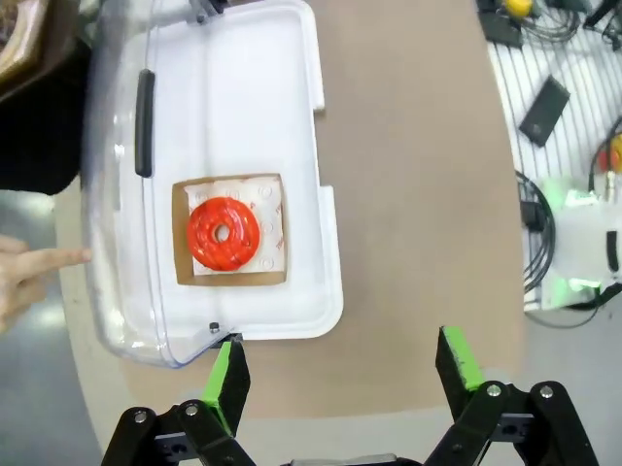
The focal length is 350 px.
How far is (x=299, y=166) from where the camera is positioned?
16.92 inches

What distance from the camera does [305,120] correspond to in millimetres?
427

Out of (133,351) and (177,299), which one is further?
(177,299)

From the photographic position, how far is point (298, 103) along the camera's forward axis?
0.429 meters

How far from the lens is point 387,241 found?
1.402ft

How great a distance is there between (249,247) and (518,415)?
1.169 feet

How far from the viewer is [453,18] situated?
41.4 centimetres

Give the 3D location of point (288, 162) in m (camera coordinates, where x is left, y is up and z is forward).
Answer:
(0.028, 0.094, 0.432)

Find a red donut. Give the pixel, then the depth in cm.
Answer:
(224, 234), 42.5 cm

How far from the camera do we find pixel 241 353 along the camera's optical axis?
0.459 ft

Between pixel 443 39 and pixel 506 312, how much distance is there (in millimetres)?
386

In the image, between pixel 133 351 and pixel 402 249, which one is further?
pixel 402 249

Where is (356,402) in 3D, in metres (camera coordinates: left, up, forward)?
(-0.062, -0.221, 0.435)

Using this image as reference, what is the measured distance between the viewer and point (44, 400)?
1.557 metres

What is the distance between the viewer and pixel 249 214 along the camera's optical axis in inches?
16.29

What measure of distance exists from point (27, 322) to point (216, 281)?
1969 mm

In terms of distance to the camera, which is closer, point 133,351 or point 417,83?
point 133,351

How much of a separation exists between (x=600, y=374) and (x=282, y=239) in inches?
33.68
